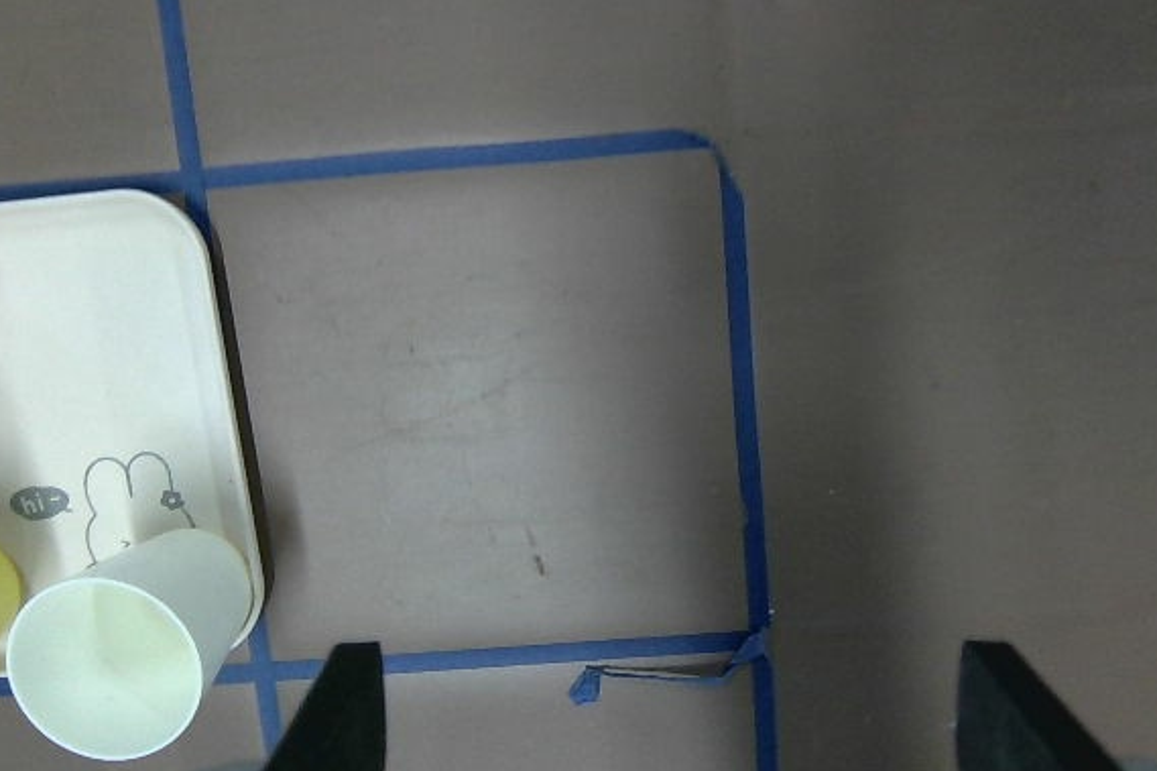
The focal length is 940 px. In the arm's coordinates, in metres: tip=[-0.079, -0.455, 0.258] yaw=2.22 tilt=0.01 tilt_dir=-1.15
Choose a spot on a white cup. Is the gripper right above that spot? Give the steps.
White cup: at (116, 654)
Where the gripper would land: (643, 381)
Error right in the picture ≈ -0.238 m
Error up in the picture ≈ -0.115 m
Picture right, in the arm's axes = (cos(yaw), sin(yaw)) = (cos(2.22), sin(2.22)) = (-0.605, 0.797)
Picture up, in the arm's axes = (-sin(yaw), cos(yaw)) = (-0.797, -0.605)
Move = error right * picture right + error up * picture up = -0.238 * (-0.605, 0.797) + (-0.115) * (-0.797, -0.605) = (0.236, -0.120) m
Goal = tip + move = (-0.079, -0.455) + (0.236, -0.120) = (0.157, -0.575) m
Length of the move = sqrt(0.236^2 + (-0.120)^2) = 0.265 m
Lined up (within 0.02 m)? 0.265 >= 0.02, so no
